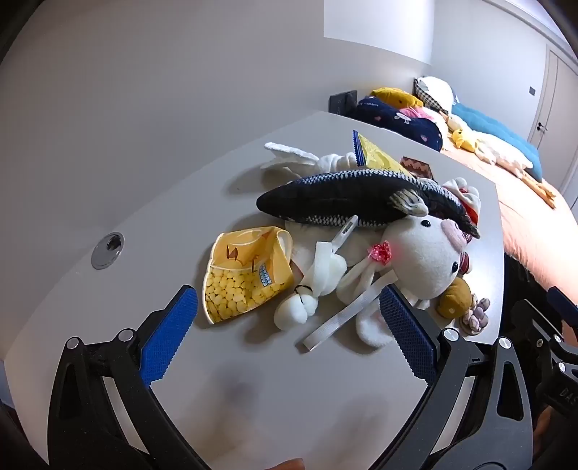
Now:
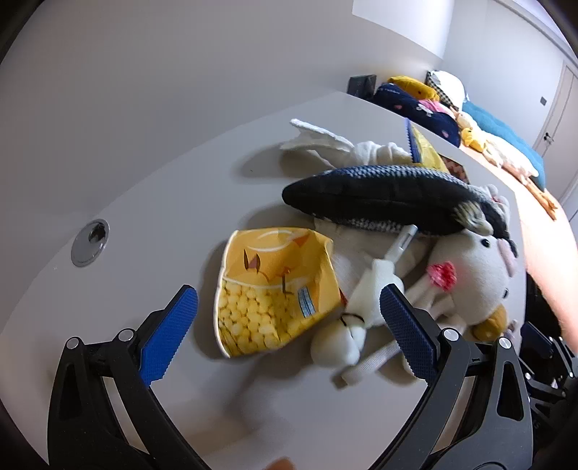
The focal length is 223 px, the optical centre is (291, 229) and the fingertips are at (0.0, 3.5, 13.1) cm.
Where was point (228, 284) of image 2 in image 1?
[214, 269]
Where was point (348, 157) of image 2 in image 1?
[313, 169]
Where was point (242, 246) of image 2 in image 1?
[226, 243]
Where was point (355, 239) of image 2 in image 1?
[316, 234]
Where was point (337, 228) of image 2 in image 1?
[302, 226]
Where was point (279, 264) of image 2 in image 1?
[250, 253]
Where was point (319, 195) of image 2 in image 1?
[282, 201]
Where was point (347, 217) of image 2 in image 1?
[304, 216]
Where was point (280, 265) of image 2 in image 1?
[251, 254]
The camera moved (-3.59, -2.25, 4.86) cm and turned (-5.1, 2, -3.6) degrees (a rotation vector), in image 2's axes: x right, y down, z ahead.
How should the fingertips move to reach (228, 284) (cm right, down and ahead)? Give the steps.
In image 1: (214, 269)
Lens distortion: small
With the camera's turn undone = (214, 269) rotated by (5.1, -2, 3.6) degrees = (204, 244)
Shift in y = 244 - 284 = -40 px
Pixels from centre = 244 - 229 = 15 px
Depth = (focal length * move down - pixels from centre * move ahead) / shift = (223 * (-2.25) - 15 * 4.86) / (-40) = (-501.75 - 72.9) / (-40) = -574.65 / (-40) = 14.4 cm
Right of the camera ~ -4.2 cm
Down from the camera ~ 3.7 cm
From the fingertips = (right, down, depth) - fingertips = (-4.2, 3.7, 14.4) - (0.0, 3.5, 13.1) = (-4.2, 0.2, 1.3) cm
Between the fingers? maybe
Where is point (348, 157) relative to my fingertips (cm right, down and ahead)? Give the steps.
In image 1: (313, 169)
Lens distortion: small
With the camera's turn undone = (313, 169) rotated by (5.1, -2, 3.6) degrees = (310, 149)
Shift in x = 310 - 348 = -38 px
Pixels from centre = 310 - 291 = 19 px
Depth = (focal length * move right - pixels from centre * move ahead) / shift = (223 * (-3.59) - 19 * 4.86) / (-38) = (-800.57 - 92.34) / (-38) = -892.91 / (-38) = 23.5 cm
Right of the camera ~ 6.4 cm
Down from the camera ~ -8.1 cm
From the fingertips = (right, down, depth) - fingertips = (6.4, -8.1, 23.5) - (0.0, 3.5, 13.1) = (6.4, -11.6, 10.4) cm
Between the fingers? no
